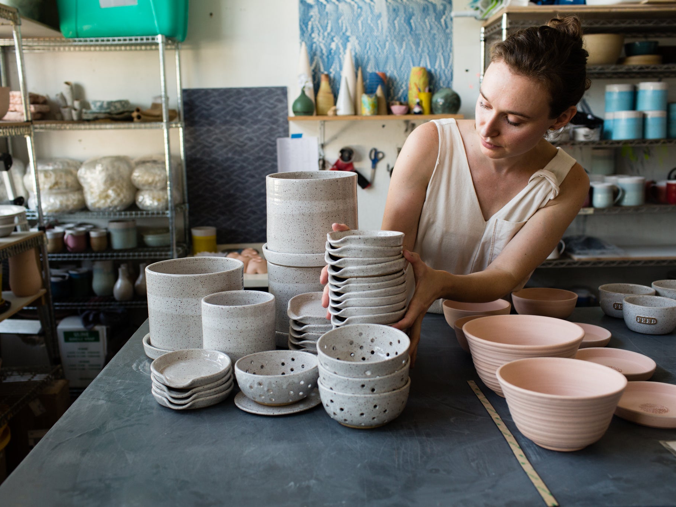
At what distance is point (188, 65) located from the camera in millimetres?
3655

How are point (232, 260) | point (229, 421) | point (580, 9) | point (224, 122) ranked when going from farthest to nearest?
point (224, 122) → point (580, 9) → point (232, 260) → point (229, 421)

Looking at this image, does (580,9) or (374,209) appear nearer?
(580,9)

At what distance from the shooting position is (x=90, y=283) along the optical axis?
3576 millimetres

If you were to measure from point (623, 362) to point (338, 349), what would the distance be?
719 millimetres

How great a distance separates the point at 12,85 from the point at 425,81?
8.73 feet

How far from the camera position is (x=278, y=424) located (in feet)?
3.69

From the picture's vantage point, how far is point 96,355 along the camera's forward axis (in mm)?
3401

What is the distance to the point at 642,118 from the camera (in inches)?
132

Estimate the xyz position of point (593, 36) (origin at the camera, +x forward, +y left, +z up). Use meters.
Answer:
(3.23, -1.48, 1.25)

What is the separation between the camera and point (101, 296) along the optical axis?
3.53m

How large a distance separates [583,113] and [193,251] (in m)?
2.57

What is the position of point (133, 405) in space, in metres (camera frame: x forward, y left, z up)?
(1.21, 0.44, -0.33)

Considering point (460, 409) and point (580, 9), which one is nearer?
point (460, 409)

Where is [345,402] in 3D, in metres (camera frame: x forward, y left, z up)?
(1.07, -0.01, -0.28)

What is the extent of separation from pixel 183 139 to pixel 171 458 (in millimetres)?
2956

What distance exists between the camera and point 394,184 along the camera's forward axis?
70.9 inches

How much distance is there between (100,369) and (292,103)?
2007mm

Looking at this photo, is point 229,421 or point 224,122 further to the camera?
point 224,122

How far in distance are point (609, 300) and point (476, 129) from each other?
2.24ft

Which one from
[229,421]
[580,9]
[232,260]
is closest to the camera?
[229,421]

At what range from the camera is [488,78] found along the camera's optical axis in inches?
58.9

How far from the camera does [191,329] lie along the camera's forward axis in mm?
1388
